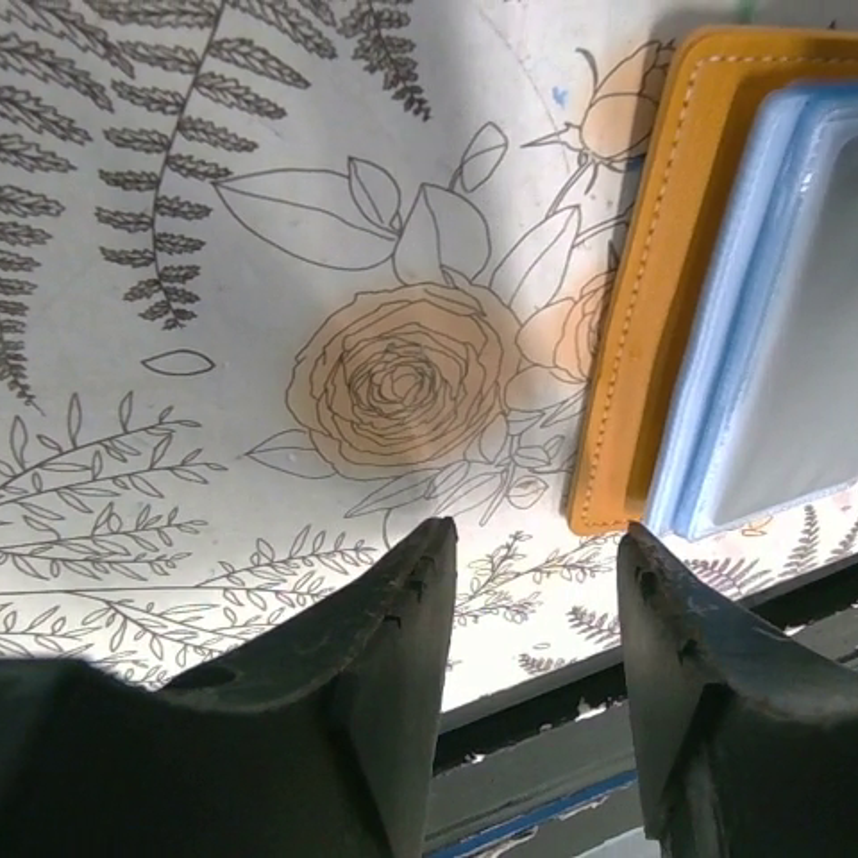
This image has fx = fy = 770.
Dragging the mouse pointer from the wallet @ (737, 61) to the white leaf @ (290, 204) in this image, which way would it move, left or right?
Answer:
Left
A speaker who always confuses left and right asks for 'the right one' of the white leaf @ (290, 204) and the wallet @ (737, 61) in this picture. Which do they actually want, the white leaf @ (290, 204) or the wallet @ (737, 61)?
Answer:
The white leaf
